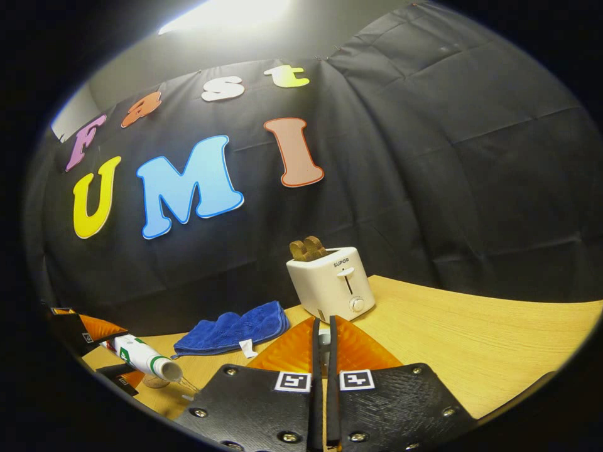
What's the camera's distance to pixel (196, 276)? 20.1 inches
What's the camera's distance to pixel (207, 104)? 24.6 inches
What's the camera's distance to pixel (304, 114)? 28.7 inches
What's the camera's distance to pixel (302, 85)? 30.8 inches
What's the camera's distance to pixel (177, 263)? 19.6 inches
